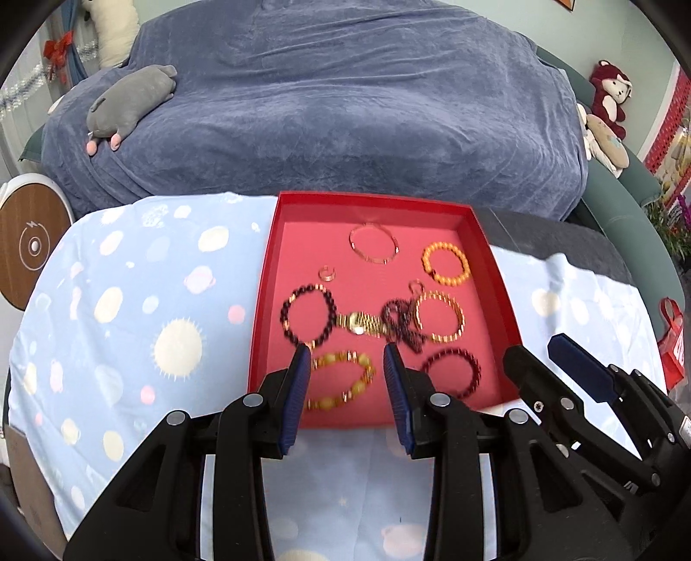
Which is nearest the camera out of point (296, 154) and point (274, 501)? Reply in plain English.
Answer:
The nearer one is point (274, 501).
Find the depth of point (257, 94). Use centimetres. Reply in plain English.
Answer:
Roughly 71.3 cm from the viewpoint.
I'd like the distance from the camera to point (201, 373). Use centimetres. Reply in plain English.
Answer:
I'd estimate 21.6 cm.
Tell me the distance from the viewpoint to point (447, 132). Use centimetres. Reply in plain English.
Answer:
About 68.3 cm.
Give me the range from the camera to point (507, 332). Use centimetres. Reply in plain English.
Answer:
I'd estimate 23.0 cm.
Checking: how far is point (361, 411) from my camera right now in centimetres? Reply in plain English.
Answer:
The depth is 21.3 cm.
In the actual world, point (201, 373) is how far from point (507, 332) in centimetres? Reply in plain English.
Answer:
roughly 30.4 cm
